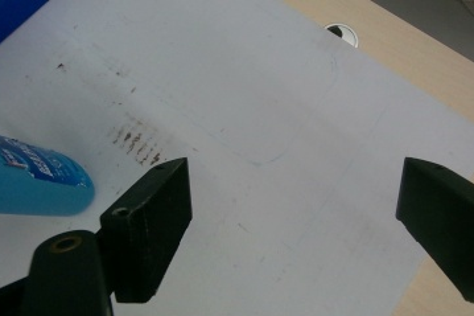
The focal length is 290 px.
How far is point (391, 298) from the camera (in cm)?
30.7
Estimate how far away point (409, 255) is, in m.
0.32
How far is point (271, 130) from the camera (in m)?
0.35
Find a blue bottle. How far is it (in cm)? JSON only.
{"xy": [40, 183], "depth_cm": 24.8}
